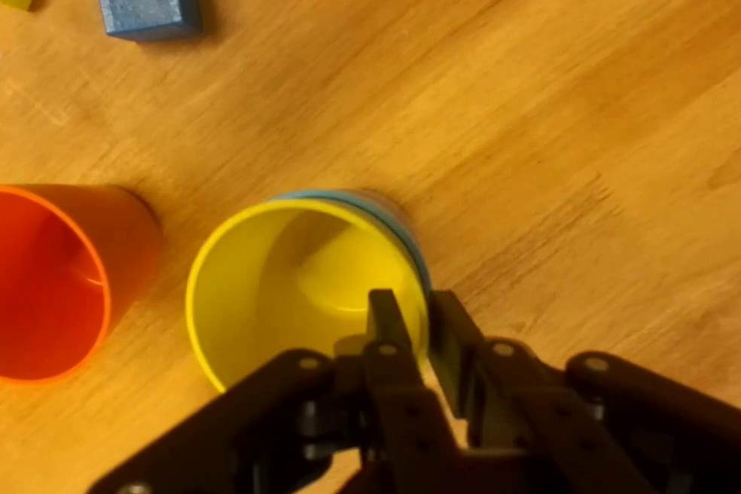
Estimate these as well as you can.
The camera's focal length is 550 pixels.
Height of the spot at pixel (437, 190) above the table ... 0 centimetres
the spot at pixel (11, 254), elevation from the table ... 3 centimetres
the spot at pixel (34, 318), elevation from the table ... 5 centimetres
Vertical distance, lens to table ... 27 centimetres
